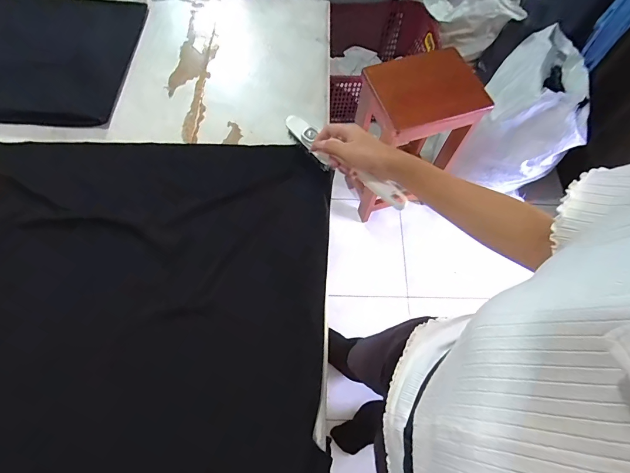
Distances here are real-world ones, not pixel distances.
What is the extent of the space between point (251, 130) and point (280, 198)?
0.123 m

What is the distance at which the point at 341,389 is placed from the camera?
3.544 feet

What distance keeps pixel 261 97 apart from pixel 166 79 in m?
0.173

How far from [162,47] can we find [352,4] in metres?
1.168

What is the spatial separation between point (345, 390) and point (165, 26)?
1039mm

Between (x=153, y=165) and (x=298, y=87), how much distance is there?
0.273 metres

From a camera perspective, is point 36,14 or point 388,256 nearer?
point 36,14

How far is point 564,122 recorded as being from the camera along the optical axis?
3.556 ft

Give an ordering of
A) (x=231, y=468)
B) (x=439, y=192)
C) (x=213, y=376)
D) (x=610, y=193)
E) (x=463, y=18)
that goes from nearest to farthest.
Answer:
(x=610, y=193) → (x=439, y=192) → (x=231, y=468) → (x=213, y=376) → (x=463, y=18)

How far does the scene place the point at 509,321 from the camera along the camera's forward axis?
24.8cm

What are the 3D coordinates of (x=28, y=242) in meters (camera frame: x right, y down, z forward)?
(-0.417, 0.009, 0.507)

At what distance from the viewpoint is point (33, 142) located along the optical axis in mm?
546

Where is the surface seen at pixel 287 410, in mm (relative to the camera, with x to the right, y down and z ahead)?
(-43, 276, 554)

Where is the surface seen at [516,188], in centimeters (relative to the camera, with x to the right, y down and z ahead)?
(76.7, -18.2, 132.8)

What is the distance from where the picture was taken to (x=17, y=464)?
40.3 cm

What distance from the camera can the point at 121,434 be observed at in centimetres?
47.3

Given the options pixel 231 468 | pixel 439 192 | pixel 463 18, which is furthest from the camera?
pixel 463 18

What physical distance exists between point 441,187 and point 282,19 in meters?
0.498

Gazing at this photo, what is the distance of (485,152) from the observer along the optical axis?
1.200m

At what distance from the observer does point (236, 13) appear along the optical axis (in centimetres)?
67.4

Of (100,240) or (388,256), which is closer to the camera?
(100,240)

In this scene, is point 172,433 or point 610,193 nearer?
point 610,193

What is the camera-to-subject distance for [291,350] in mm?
589
